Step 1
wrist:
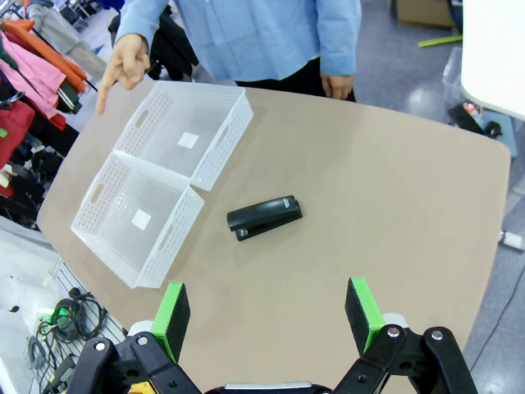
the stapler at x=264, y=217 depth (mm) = 463
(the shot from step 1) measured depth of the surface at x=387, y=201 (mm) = 441
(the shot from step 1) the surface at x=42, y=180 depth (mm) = 2834
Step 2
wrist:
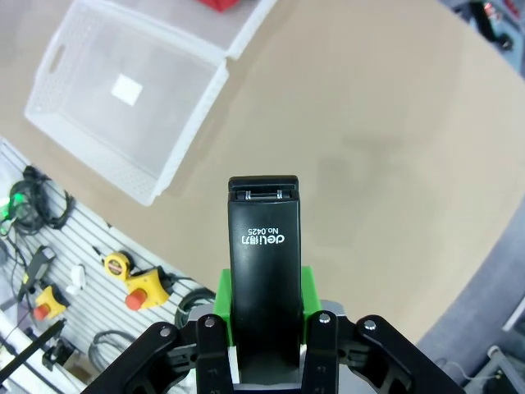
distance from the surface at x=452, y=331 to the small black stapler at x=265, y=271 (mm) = 1886
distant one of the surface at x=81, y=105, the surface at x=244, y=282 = surface at x=81, y=105
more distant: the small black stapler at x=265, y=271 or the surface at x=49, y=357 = surface at x=49, y=357
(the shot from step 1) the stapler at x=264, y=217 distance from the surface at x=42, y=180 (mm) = 3546
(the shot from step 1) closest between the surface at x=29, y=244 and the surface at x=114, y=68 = surface at x=114, y=68
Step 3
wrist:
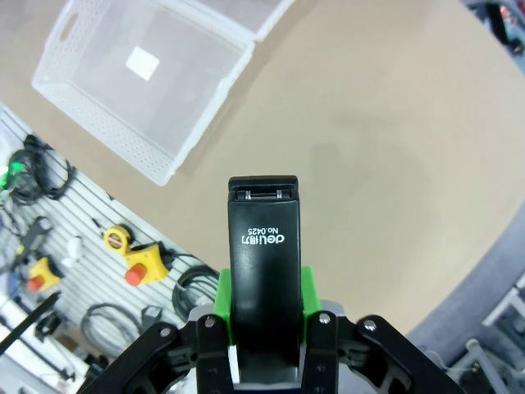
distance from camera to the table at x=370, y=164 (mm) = 406
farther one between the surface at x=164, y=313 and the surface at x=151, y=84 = surface at x=164, y=313
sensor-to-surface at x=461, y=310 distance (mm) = 1490
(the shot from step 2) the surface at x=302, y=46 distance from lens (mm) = 371
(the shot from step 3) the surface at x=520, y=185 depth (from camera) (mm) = 384
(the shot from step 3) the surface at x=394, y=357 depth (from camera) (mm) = 81
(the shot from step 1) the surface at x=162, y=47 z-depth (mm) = 1924
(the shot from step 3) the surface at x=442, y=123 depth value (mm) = 375
